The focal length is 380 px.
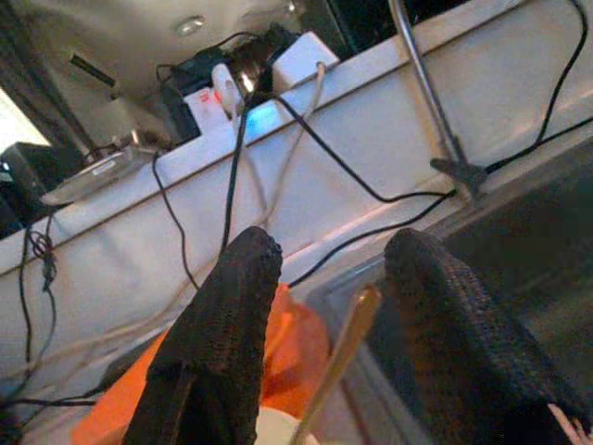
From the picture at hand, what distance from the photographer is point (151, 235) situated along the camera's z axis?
48.7cm

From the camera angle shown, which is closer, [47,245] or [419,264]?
[419,264]

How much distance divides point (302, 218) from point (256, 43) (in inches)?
10.18

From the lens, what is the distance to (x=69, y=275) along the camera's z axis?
0.49 m

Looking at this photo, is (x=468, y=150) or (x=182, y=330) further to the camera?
(x=468, y=150)

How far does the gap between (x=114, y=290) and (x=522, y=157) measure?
23.56 inches

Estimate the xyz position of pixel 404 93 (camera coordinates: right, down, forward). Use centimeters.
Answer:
(14.0, -17.8, 50.2)

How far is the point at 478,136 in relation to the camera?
54.4cm

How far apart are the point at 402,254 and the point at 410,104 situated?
465 millimetres

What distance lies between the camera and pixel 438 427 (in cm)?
6.7

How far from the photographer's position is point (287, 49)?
44.9 centimetres

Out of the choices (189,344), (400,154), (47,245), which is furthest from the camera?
(400,154)

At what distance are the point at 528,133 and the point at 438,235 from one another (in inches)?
9.55

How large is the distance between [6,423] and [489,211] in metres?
0.65

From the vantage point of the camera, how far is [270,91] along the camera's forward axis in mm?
500

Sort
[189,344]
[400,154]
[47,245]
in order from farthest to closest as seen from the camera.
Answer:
[400,154] > [47,245] > [189,344]

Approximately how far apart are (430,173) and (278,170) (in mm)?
218

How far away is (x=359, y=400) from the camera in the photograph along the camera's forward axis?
0.871 ft

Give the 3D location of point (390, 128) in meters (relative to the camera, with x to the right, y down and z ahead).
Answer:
(0.123, -0.132, 0.509)

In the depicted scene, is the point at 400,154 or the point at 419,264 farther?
the point at 400,154

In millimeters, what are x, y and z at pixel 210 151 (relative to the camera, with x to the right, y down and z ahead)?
(-113, -92, 469)

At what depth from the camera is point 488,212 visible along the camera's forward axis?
457 millimetres

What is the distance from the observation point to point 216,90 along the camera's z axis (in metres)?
0.49
